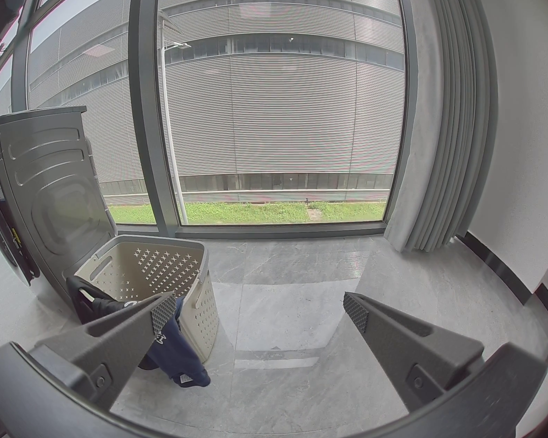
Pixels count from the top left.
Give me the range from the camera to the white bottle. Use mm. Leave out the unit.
Not found
